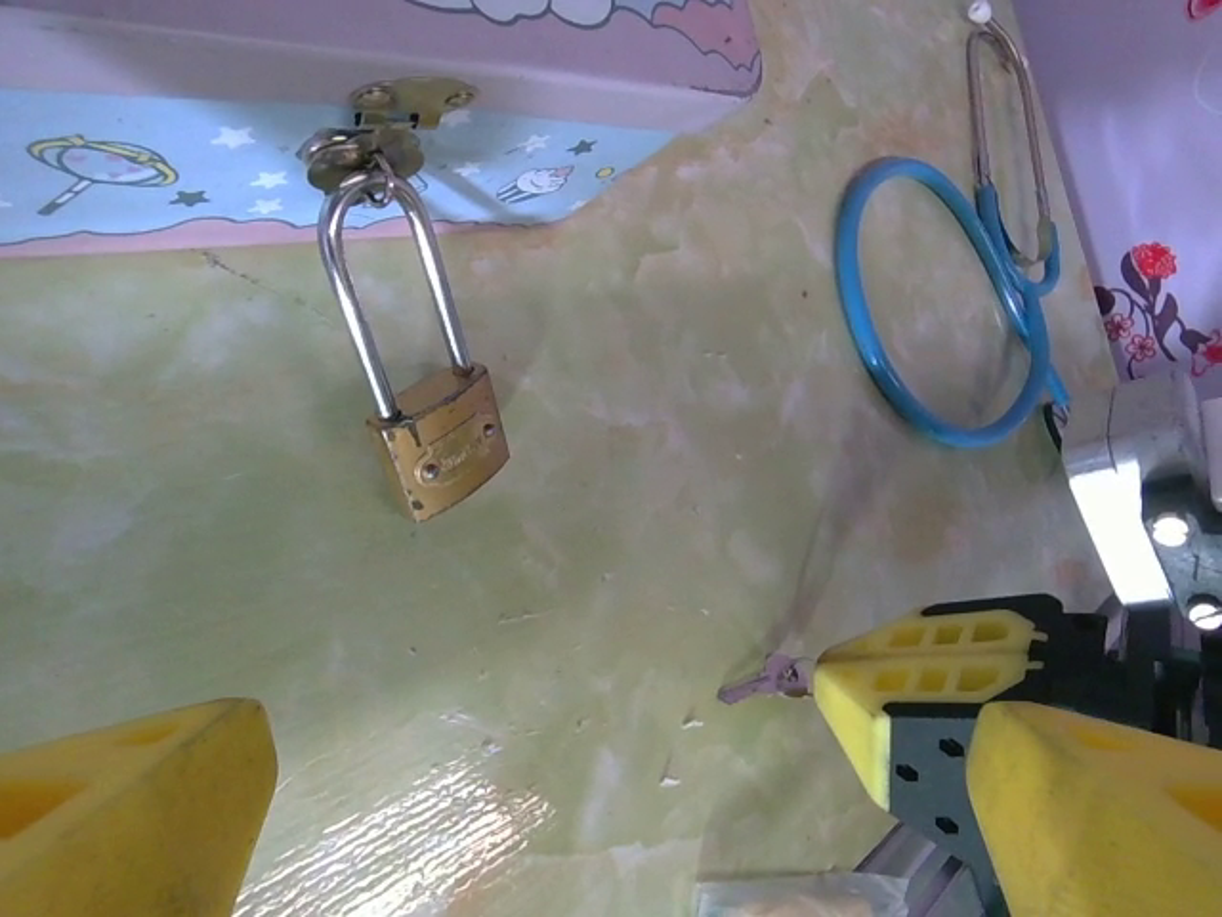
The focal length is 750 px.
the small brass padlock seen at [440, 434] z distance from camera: 16 cm
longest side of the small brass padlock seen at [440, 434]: 7 cm
